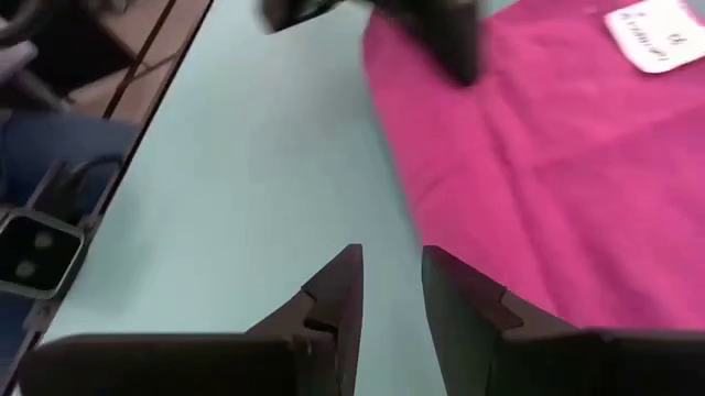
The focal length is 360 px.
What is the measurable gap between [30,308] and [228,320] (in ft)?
0.453

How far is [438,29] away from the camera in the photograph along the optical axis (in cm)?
16.3

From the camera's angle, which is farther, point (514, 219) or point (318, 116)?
point (318, 116)

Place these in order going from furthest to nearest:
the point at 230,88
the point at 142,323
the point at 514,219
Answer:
1. the point at 230,88
2. the point at 142,323
3. the point at 514,219

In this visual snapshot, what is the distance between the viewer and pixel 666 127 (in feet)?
0.507

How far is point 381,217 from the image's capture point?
0.670ft

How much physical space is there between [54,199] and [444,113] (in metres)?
0.258

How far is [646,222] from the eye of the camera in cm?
13.5

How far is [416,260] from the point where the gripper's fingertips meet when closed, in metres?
0.078

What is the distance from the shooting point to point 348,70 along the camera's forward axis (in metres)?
0.271

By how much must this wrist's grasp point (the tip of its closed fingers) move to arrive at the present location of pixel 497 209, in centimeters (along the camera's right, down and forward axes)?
(4.9, -1.5, 4.2)

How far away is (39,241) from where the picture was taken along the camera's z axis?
22.1 cm

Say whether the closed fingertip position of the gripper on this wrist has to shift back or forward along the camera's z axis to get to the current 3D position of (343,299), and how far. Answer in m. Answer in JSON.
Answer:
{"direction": "back", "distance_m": 0.040}

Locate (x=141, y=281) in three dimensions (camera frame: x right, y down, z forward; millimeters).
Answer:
(-138, 52, 227)

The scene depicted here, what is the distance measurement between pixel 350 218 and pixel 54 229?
0.195 m

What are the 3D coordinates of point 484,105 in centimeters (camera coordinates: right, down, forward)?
(6.5, -4.9, 18.2)

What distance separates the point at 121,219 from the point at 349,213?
0.171 meters

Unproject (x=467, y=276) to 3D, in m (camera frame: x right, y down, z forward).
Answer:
(0.025, 0.017, 0.080)

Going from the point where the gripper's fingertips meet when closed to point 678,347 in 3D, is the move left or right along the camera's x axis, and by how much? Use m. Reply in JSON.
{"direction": "right", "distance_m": 0.020}

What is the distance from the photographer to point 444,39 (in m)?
0.164

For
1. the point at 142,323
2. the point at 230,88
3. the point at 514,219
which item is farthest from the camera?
the point at 230,88

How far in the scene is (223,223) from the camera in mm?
234

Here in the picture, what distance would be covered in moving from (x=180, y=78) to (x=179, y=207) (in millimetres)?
138

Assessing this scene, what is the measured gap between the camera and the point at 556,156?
0.158 metres

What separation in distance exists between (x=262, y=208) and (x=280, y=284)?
0.054 metres

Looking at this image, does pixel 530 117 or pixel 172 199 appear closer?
pixel 530 117

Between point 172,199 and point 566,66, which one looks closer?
point 566,66
